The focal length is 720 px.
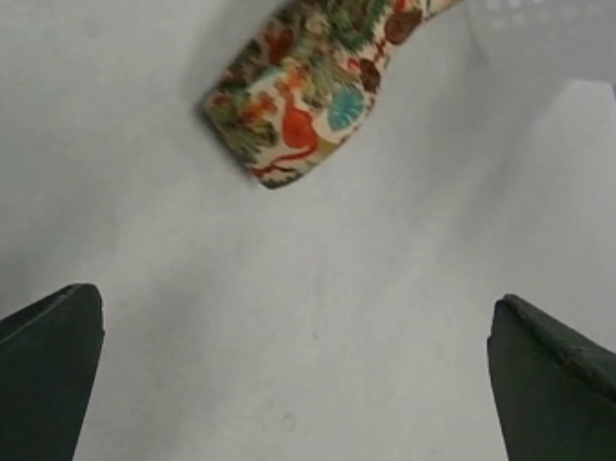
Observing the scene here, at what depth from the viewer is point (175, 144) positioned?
0.24 metres

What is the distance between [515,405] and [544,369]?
0.02 m

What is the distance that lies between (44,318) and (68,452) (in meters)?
0.03

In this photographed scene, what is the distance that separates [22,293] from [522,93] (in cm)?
33.8

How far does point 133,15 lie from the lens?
0.756 ft

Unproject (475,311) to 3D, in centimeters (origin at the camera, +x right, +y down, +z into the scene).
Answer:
(9.1, 4.4, 38.8)

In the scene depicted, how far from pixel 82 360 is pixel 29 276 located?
0.237 ft

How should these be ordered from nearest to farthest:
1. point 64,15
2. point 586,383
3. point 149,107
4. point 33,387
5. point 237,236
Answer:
point 586,383 → point 33,387 → point 64,15 → point 149,107 → point 237,236

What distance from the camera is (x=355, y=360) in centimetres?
30.9

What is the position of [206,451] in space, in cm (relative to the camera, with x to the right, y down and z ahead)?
(-3.5, 7.6, 24.6)

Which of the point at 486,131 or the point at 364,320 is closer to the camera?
the point at 364,320

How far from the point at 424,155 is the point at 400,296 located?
0.07m

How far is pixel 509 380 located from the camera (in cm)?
13.3

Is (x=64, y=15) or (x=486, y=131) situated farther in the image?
(x=486, y=131)

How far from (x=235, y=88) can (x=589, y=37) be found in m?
0.19

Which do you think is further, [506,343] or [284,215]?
[284,215]

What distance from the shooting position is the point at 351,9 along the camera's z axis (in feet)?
0.84

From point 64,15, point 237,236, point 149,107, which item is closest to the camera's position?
point 64,15

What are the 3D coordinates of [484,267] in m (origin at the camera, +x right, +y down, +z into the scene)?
(0.098, 0.021, 0.397)

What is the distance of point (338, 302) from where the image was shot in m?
0.30

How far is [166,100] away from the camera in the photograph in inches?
9.43

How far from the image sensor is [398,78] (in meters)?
0.34

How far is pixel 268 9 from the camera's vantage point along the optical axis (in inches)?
10.91
